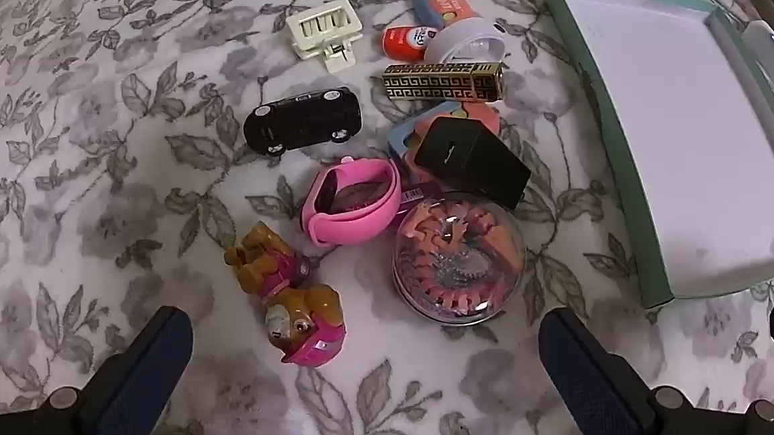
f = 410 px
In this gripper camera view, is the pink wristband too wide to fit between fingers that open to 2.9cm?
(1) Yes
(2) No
(1) Yes
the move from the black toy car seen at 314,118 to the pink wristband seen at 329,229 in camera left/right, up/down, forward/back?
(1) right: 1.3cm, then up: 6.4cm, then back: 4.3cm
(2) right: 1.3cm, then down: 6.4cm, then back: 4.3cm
(2) right: 1.3cm, then down: 6.4cm, then back: 4.3cm
